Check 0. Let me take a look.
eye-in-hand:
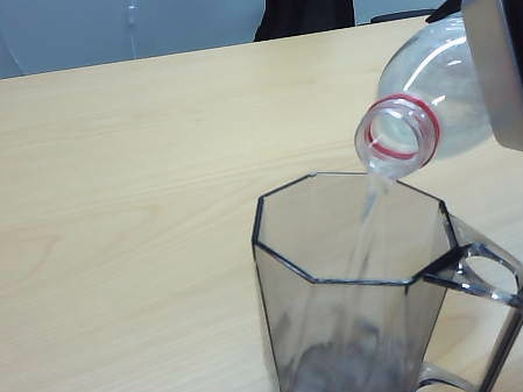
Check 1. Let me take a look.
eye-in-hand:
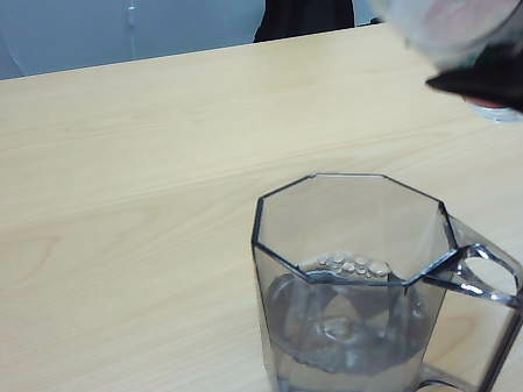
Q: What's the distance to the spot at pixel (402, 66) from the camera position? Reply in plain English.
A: In camera coordinates, the spot at pixel (402, 66) has a depth of 69.3 centimeters.
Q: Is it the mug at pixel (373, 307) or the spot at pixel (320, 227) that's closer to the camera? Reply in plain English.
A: Between the mug at pixel (373, 307) and the spot at pixel (320, 227), the one more in the foreground is the mug at pixel (373, 307).
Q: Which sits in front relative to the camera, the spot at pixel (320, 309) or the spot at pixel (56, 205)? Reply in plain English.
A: For the spot at pixel (320, 309) versus the spot at pixel (56, 205), closer to the camera is the spot at pixel (320, 309).
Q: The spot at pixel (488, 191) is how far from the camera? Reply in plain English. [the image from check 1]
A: Measured from the camera, the spot at pixel (488, 191) is 42.0 centimeters away.
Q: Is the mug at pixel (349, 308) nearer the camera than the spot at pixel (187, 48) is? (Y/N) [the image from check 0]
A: Y
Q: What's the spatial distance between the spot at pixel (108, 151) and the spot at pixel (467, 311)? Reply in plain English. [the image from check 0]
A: Taking depth into account, the spot at pixel (108, 151) and the spot at pixel (467, 311) are 33.8 centimeters apart.
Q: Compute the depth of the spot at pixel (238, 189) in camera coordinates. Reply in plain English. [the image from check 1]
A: The spot at pixel (238, 189) sits 43.2 centimeters from the camera.
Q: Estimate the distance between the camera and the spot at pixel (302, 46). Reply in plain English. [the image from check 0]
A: Seen from the camera, the spot at pixel (302, 46) lies at a depth of 77.5 centimeters.
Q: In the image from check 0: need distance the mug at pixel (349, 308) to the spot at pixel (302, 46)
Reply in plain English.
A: The mug at pixel (349, 308) and the spot at pixel (302, 46) sit about 64.6 centimeters from each other.
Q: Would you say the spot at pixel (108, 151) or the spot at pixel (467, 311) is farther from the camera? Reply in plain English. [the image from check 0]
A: Between the spot at pixel (467, 311) and the spot at pixel (108, 151), the one that lies farther from the camera is the spot at pixel (108, 151).
